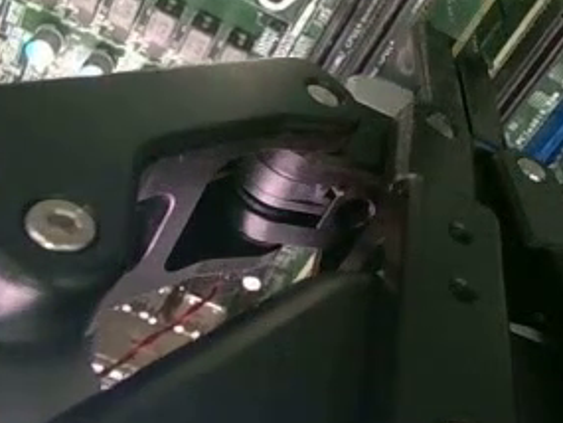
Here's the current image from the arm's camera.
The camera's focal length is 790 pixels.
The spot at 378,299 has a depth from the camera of 0.09 metres.
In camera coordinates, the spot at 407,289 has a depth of 0.08 metres.
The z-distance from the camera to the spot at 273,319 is 0.08 metres.
